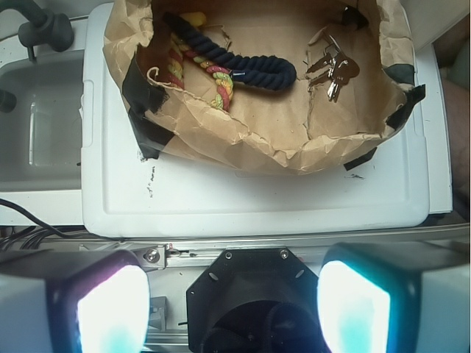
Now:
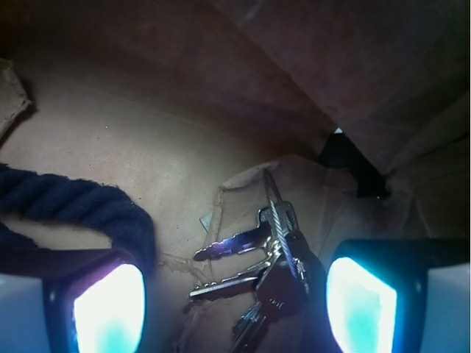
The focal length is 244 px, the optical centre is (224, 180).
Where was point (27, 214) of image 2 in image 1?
[252, 69]
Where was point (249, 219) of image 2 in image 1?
[321, 53]
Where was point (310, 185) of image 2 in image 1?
[341, 34]
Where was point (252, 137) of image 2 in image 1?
[312, 24]
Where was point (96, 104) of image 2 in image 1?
[250, 32]
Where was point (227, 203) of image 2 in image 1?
[312, 50]
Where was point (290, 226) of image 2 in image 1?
[337, 52]
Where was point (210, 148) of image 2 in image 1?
[297, 34]
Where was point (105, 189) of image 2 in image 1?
[270, 57]
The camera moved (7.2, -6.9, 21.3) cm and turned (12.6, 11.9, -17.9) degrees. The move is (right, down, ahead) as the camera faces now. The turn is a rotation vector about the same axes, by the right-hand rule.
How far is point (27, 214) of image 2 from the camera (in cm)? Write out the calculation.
Match in image 1: (252, 69)
Lens distortion: too large to triangulate
Depth by eye: about 8.3 cm
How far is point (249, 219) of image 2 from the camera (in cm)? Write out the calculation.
Match in image 1: (321, 53)
Lens distortion: small
Without the rotation = (321, 53) rotated by (-12.6, -11.9, 17.9) degrees = (284, 143)
Disparity in y = 143 - 219 = -76 px
Pixels from centre = 143 - 180 = -37 px
Depth = (focal length * move down - pixels from centre * move ahead) / disparity = (244 * (-6.9) - (-37) * 21.3) / (-76) = (-1683.6 - (-788.1)) / (-76) = -895.5 / (-76) = 11.8 cm
